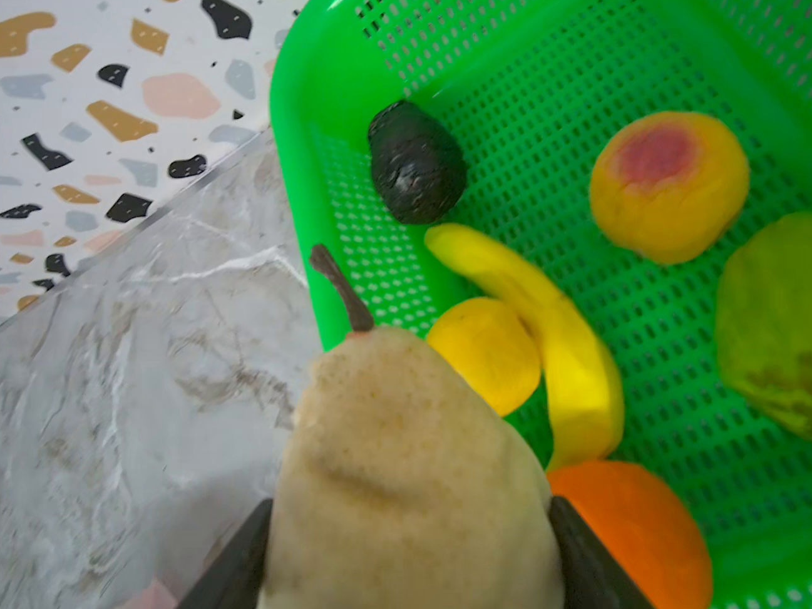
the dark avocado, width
Roughly 5.4 cm
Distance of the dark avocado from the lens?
Roughly 24.1 cm
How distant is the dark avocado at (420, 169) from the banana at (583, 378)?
Roughly 13.4 cm
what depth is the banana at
Roughly 19.2 cm
